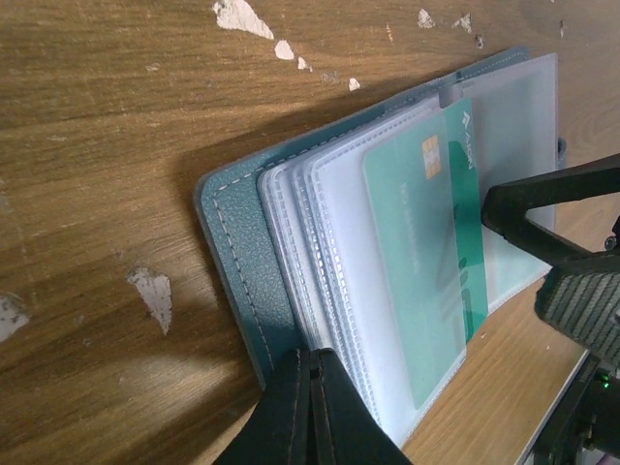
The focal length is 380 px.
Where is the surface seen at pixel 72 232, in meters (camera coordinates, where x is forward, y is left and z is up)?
(0.063, 0.040, 0.001)

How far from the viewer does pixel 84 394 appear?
0.224ft

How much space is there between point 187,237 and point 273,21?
5.0 cm

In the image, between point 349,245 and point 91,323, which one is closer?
point 91,323

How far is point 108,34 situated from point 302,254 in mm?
54

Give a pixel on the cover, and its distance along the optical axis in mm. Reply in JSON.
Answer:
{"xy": [232, 242], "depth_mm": 78}

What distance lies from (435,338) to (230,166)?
8.5cm

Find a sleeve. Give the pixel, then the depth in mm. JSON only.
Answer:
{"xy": [412, 262], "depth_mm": 106}

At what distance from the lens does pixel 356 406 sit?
0.065 m

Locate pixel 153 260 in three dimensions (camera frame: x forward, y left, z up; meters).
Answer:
(0.073, 0.030, -0.005)

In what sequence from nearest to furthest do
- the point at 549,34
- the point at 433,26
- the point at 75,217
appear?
1. the point at 75,217
2. the point at 433,26
3. the point at 549,34

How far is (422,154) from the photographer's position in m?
0.103

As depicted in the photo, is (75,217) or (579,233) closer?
(75,217)

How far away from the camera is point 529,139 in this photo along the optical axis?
0.473ft

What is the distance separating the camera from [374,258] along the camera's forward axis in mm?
95

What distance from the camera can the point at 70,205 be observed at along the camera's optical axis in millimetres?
63

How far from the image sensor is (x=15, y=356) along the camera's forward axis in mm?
61

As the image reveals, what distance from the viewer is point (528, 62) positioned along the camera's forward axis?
0.131 meters

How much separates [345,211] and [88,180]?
0.167ft
